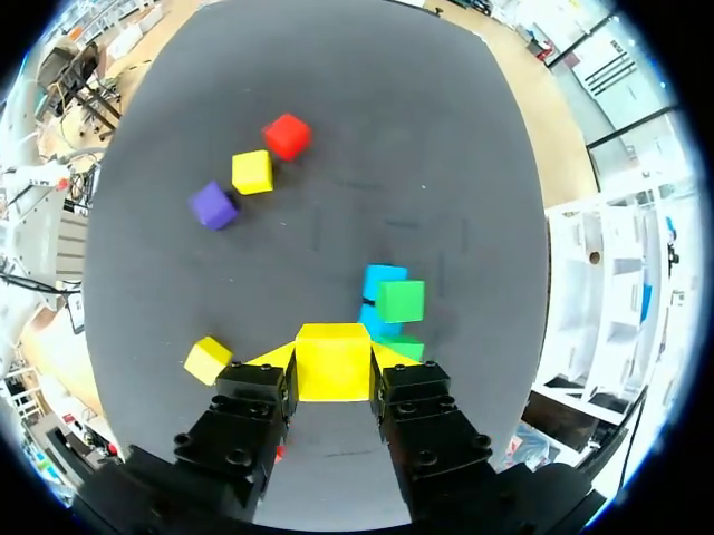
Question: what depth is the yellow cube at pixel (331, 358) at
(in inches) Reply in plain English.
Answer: The distance from the camera to the yellow cube at pixel (331, 358) is 3.6 in.

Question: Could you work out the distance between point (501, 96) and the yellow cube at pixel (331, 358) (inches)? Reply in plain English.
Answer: Point (501, 96) and the yellow cube at pixel (331, 358) sit about 18.4 in from each other.

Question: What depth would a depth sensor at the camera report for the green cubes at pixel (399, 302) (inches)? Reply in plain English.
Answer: The camera is separated from the green cubes at pixel (399, 302) by 6.4 in.

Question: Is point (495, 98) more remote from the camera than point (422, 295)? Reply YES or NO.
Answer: YES

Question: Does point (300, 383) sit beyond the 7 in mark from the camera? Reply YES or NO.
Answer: NO

